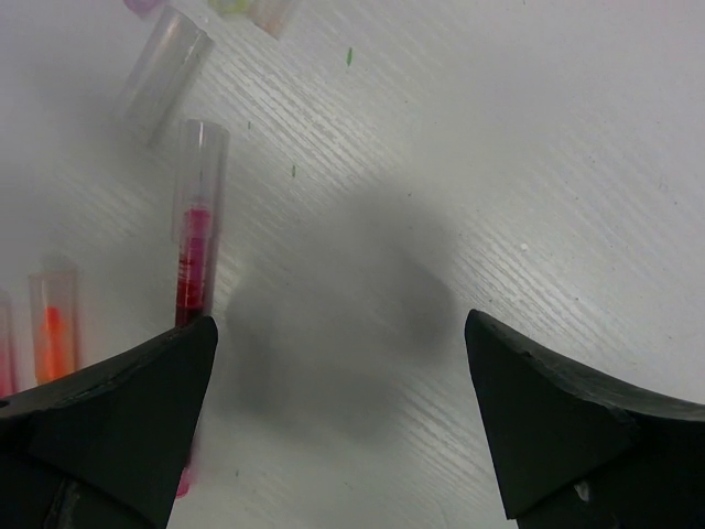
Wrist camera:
(1) Compute the depth of the surface at column 437, row 98 in camera coordinates. Give it in inches.
Solution: 5.9 in
(2) Compute the depth of the surface at column 272, row 237 in camera coordinates. Give it in inches.
Solution: 6.1 in
(3) Compute the depth of the surface at column 126, row 424 in camera coordinates. Give it in inches.
Solution: 3.6 in
(4) Compute the depth of the surface at column 339, row 419 in camera coordinates. Give it in inches.
Solution: 6.5 in
